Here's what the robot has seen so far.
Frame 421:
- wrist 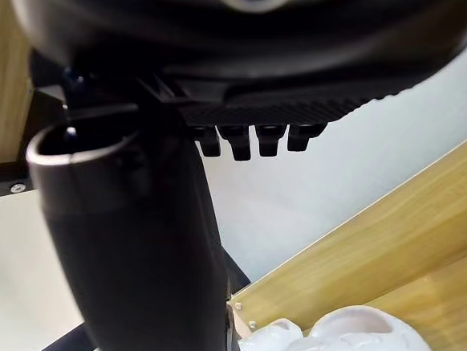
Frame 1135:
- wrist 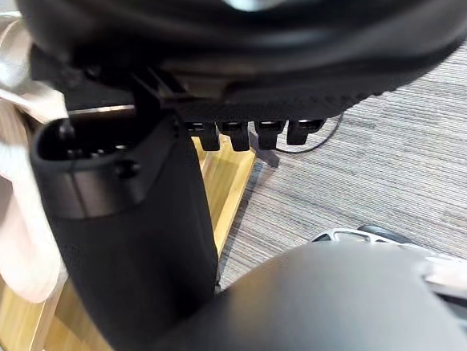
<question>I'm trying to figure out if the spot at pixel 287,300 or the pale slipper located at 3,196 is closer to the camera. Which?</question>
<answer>the spot at pixel 287,300</answer>
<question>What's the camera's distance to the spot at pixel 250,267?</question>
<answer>593mm</answer>
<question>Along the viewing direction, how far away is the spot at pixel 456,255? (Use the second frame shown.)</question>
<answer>422mm</answer>
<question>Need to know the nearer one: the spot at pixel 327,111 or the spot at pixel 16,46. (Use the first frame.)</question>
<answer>the spot at pixel 327,111</answer>
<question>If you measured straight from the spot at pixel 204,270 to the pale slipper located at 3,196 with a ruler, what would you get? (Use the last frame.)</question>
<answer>269mm</answer>
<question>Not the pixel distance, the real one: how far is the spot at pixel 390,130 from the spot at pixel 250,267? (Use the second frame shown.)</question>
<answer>448mm</answer>
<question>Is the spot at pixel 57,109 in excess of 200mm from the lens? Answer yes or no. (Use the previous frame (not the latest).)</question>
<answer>yes</answer>
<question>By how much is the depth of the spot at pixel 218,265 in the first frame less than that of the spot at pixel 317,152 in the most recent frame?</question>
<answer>493mm</answer>
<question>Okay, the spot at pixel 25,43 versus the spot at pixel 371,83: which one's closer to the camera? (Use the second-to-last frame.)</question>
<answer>the spot at pixel 371,83</answer>
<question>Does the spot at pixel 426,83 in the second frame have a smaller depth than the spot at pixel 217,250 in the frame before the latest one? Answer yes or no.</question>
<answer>no</answer>
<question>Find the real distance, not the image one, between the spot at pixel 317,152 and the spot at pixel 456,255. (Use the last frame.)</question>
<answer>326mm</answer>
